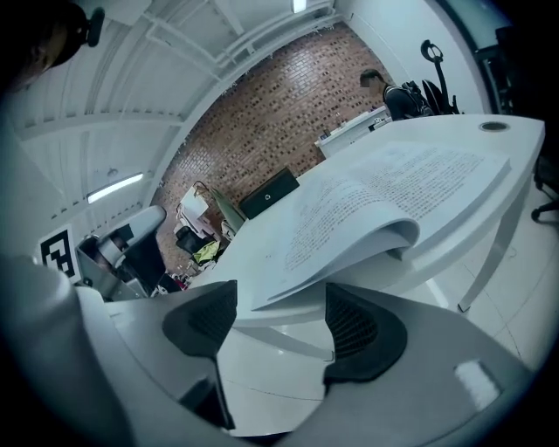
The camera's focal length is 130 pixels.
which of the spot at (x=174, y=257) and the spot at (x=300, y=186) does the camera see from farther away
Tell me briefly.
The spot at (x=174, y=257), I'd say.
